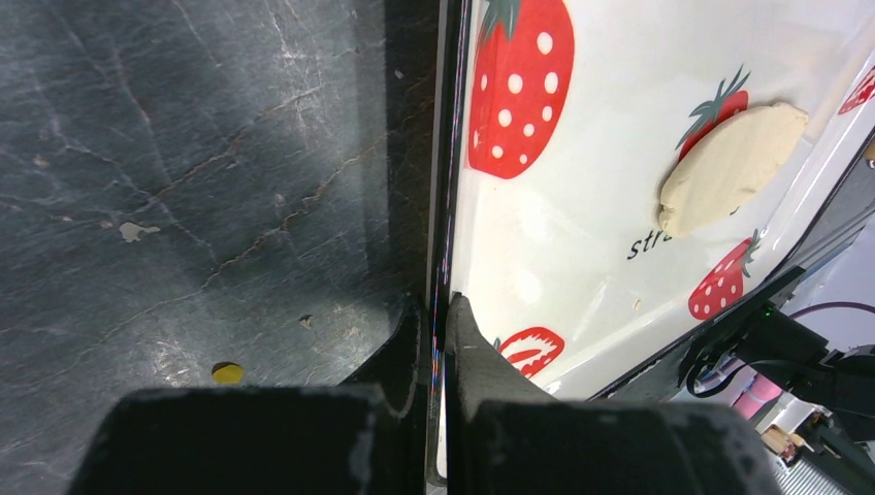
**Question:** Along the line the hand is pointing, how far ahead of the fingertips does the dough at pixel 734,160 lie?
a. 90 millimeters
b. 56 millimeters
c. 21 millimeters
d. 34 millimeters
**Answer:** a. 90 millimeters

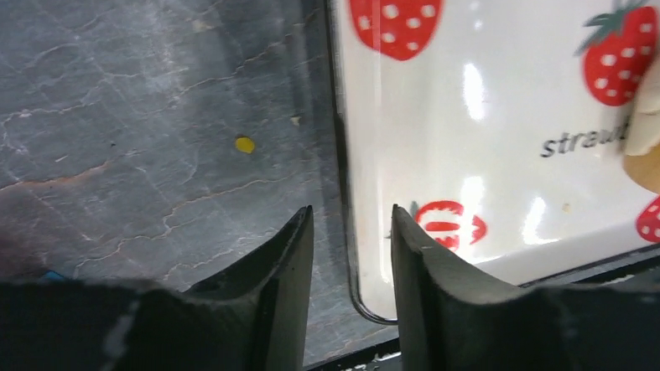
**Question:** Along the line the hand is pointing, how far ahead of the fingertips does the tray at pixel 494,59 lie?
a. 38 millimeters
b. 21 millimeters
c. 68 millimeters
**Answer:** c. 68 millimeters

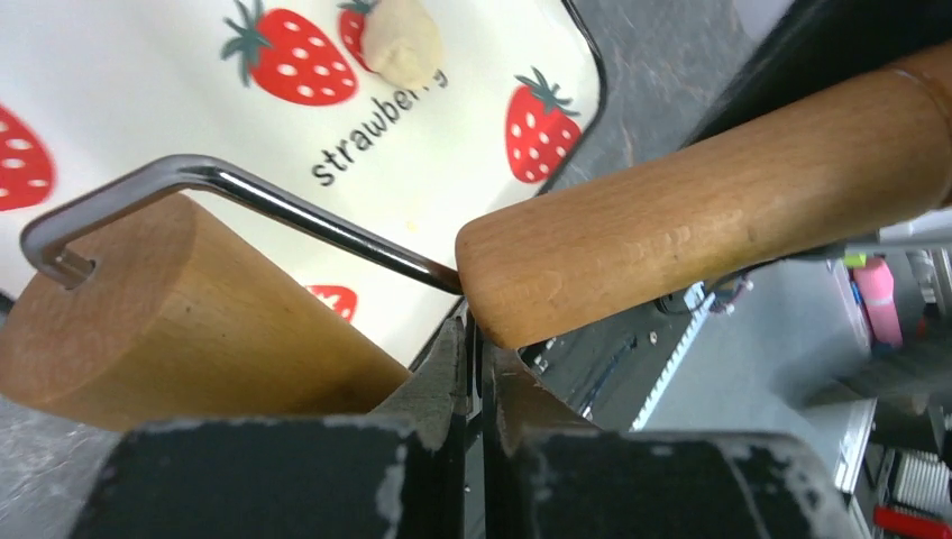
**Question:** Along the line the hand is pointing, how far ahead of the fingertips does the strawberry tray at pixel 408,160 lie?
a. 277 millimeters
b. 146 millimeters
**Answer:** b. 146 millimeters

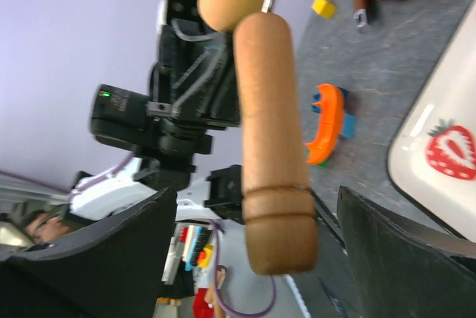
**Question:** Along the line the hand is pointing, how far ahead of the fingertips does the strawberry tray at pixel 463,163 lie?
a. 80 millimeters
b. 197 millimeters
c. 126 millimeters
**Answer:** a. 80 millimeters

